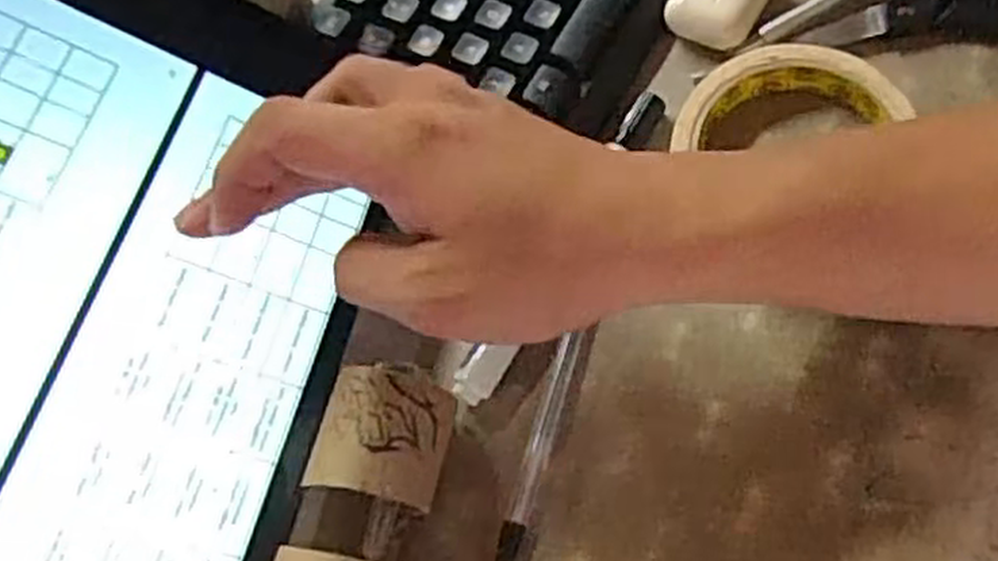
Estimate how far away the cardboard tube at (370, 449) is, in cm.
31.8
